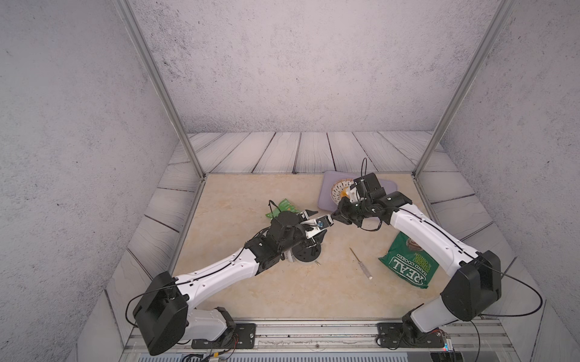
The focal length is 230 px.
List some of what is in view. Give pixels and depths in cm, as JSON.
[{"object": "right aluminium frame post", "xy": [506, 6], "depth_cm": 70.6}]
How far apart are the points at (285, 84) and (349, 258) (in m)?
0.747
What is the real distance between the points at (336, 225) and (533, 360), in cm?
67.4
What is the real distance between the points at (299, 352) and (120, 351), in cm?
56.1
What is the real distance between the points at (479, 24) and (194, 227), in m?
1.326
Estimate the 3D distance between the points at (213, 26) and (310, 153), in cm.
64.6
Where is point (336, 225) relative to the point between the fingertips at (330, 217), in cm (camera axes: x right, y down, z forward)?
1.7, 2.6, -3.4
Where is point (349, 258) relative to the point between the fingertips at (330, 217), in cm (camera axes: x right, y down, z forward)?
9.5, 18.0, 10.7
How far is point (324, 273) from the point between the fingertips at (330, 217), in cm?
24.2
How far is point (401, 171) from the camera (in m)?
1.265
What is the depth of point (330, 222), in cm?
64.9
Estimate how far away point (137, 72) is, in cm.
80.1
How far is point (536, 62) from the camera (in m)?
0.642
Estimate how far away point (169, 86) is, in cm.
90.9
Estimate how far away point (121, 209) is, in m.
0.708
